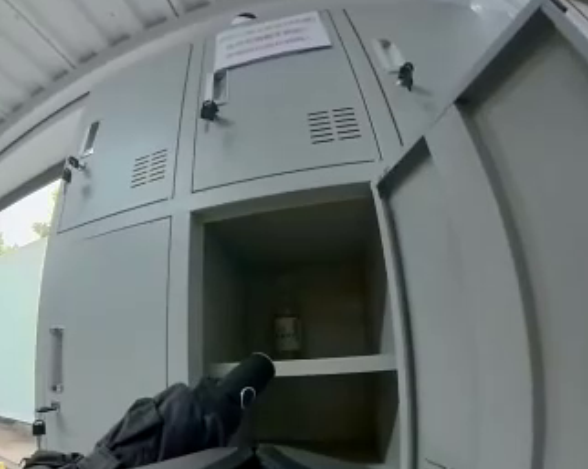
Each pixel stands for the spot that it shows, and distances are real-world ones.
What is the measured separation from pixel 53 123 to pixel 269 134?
1.918 meters

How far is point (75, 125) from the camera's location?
1491 mm

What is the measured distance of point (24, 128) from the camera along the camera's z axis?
1460 millimetres

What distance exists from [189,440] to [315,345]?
515 millimetres

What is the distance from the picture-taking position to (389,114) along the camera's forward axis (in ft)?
1.261

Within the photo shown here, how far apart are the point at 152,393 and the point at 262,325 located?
0.400 meters

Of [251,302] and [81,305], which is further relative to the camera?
[251,302]

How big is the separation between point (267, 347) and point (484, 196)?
571 millimetres

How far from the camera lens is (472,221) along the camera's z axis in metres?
0.201

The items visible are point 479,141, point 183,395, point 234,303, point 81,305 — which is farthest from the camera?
point 234,303

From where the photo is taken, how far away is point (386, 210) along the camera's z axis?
0.321 metres

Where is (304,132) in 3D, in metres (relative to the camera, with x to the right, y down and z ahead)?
(0.015, -0.142, 0.391)

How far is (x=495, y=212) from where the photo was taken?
18.0cm

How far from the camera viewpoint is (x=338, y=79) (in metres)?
0.427

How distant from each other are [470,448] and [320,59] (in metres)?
0.549

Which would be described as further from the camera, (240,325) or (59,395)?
(240,325)

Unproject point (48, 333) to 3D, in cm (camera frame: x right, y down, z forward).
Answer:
(-39.9, 13.8, 32.3)

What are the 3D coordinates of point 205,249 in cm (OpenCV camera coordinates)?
(-12.6, 1.8, 38.6)

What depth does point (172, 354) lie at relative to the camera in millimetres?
285

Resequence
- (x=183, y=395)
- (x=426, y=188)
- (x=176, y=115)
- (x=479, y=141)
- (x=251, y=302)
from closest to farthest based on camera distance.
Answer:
(x=183, y=395)
(x=479, y=141)
(x=426, y=188)
(x=176, y=115)
(x=251, y=302)

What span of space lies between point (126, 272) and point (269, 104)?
1.069ft

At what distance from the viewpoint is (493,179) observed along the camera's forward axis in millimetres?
188

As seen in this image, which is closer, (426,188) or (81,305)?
(426,188)
